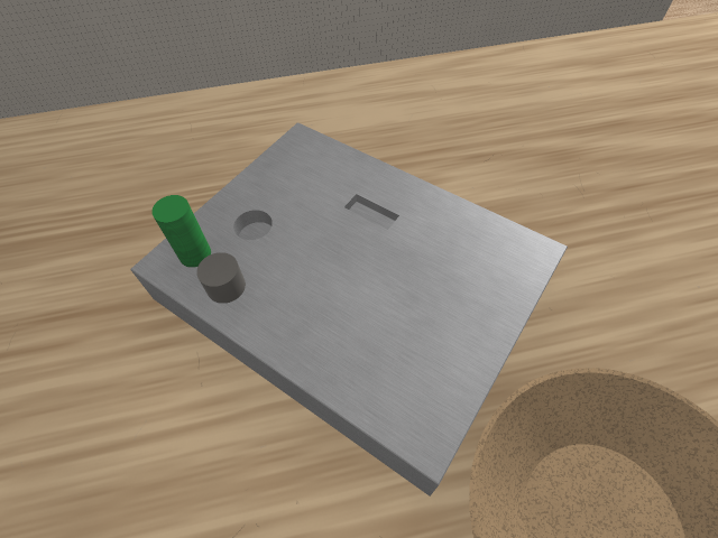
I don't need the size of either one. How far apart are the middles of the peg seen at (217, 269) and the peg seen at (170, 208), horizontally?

3.0cm

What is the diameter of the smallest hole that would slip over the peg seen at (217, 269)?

2.1cm

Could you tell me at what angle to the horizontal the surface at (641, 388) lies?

50°

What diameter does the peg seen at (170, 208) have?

1.8cm

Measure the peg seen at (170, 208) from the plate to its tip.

3.9cm

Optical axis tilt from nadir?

34°

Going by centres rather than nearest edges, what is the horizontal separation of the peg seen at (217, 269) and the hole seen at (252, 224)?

4.4cm

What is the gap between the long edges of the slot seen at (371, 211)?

1.3cm

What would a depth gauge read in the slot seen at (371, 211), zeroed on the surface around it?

0.7cm

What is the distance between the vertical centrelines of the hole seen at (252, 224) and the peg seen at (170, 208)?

3.7cm

